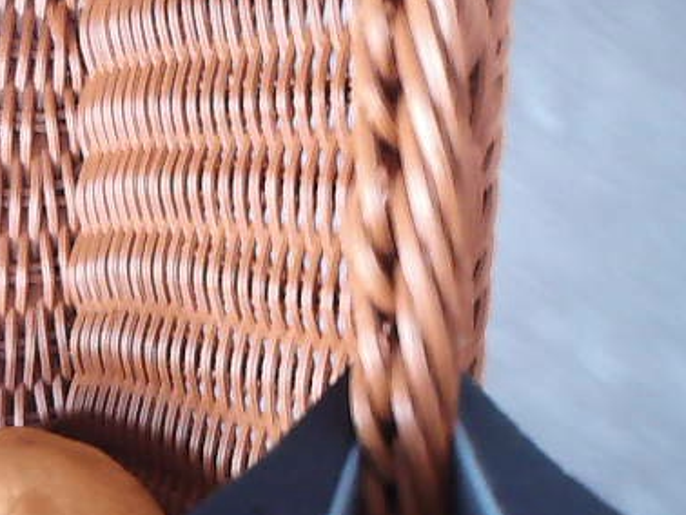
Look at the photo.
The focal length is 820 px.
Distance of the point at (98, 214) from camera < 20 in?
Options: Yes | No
Yes
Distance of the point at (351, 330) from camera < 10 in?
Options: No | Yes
Yes
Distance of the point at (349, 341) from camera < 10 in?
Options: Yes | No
Yes
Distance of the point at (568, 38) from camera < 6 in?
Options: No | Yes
No
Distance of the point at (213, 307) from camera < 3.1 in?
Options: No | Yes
No
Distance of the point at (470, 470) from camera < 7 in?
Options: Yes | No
Yes
